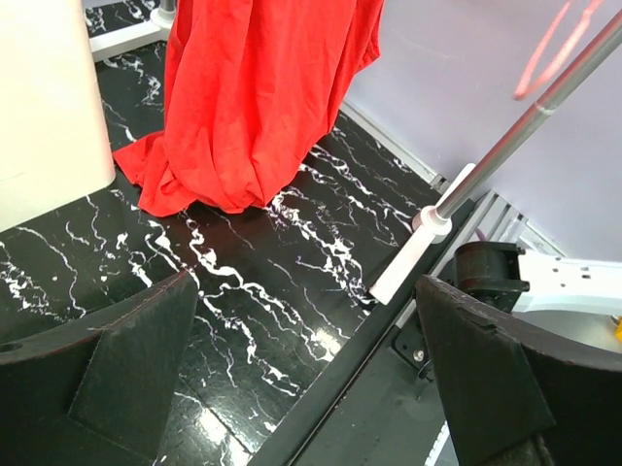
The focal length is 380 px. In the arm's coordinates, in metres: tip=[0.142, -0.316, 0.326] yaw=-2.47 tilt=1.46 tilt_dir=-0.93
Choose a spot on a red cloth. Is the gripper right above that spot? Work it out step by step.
Red cloth: at (259, 72)
Going straight down, the gripper lands at: (220, 411)
Error right in the picture ≈ -0.023 m (measured parallel to the ground, though from here the point appears right of the landing spot)
Error up in the picture ≈ 0.336 m
Picture right, in the arm's axes = (cos(yaw), sin(yaw)) = (cos(-2.47), sin(-2.47)) = (-0.783, -0.622)
Picture up, in the arm's axes = (-sin(yaw), cos(yaw)) = (0.622, -0.783)
Move = error right × picture right + error up × picture up = -0.023 × (-0.783, -0.622) + 0.336 × (0.622, -0.783) = (0.227, -0.249) m
Goal = tip + move = (0.142, -0.316) + (0.227, -0.249) = (0.369, -0.565) m
Length of the move = √(0.227² + (-0.249)²) = 0.337 m
Lined up (within 0.02 m)? 0.337 ≥ 0.02, so no
